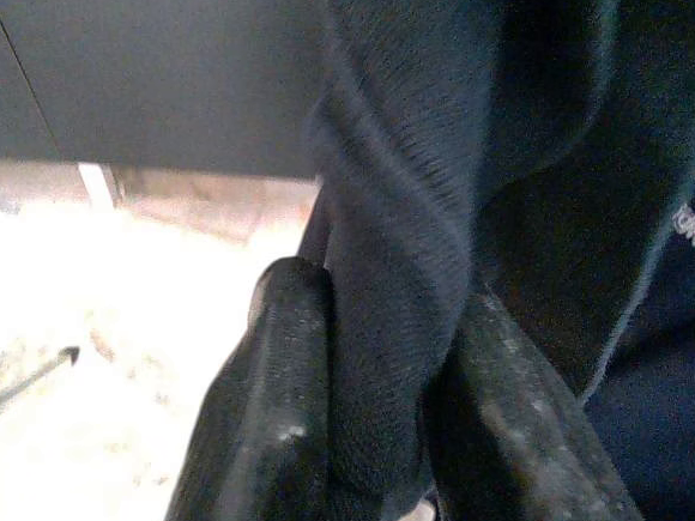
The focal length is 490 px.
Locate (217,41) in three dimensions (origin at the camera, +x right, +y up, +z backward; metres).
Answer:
(-0.143, 0.241, -0.520)

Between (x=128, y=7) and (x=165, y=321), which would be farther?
(x=165, y=321)

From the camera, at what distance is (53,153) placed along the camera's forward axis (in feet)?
2.211

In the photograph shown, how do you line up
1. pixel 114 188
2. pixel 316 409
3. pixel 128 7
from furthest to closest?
pixel 114 188 → pixel 128 7 → pixel 316 409

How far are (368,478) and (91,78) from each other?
2.063 feet

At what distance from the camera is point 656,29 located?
6.9 centimetres

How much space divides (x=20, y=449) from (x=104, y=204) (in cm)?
42.8

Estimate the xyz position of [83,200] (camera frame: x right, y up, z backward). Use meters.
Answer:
(-0.490, 0.111, -0.880)

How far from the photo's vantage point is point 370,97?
0.209ft

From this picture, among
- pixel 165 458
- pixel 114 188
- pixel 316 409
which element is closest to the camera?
pixel 316 409

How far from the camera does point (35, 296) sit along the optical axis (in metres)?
0.783

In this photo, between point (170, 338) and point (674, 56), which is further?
point (170, 338)

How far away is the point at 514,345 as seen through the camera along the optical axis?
0.062 meters

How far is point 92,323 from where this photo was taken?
77.6cm

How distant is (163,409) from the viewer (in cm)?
73.3

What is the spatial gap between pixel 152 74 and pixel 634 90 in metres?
0.586

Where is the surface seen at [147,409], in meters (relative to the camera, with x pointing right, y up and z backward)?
(-0.303, -0.226, -0.729)

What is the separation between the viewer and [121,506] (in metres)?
0.662

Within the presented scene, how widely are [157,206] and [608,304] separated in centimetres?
91.2

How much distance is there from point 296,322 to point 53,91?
0.654 meters

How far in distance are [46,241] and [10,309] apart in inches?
5.19

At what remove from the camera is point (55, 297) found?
78.8 centimetres

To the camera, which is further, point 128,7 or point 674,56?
point 128,7
